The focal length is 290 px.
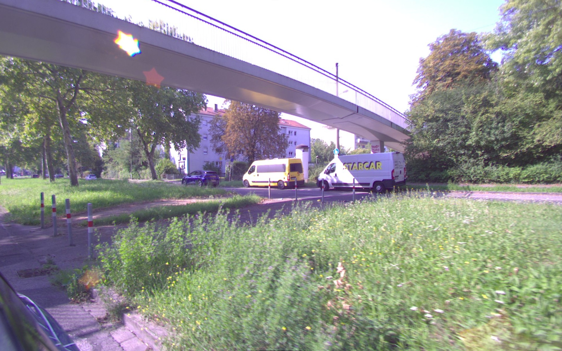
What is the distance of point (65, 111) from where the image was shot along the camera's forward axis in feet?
70.1

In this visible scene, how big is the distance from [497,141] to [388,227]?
65.9 ft

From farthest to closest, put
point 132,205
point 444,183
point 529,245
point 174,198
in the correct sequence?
point 444,183, point 174,198, point 132,205, point 529,245

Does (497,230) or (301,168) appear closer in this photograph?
(497,230)

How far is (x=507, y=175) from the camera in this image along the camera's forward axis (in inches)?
769

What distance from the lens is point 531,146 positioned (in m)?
18.8

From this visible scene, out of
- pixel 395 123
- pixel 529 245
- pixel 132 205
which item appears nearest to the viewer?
pixel 529 245

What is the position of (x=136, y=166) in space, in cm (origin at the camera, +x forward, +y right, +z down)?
(6228, -2990, -162)

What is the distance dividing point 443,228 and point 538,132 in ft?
64.9

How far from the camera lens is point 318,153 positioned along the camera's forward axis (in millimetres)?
76317

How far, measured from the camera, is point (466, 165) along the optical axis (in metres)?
21.4

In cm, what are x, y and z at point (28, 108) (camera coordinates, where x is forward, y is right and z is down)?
(2114, -1798, -467)

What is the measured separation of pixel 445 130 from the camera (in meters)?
22.2

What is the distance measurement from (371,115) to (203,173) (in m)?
44.6

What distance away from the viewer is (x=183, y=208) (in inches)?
497

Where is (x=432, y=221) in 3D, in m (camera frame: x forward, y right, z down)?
(5.85, 3.11, 0.91)

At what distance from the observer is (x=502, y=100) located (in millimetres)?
21738

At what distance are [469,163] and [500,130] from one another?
2966 mm

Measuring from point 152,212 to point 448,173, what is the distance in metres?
20.6

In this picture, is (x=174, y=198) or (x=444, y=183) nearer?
(x=174, y=198)

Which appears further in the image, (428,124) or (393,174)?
(428,124)

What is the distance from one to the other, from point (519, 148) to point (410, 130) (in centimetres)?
744

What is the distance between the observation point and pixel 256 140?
36722 mm
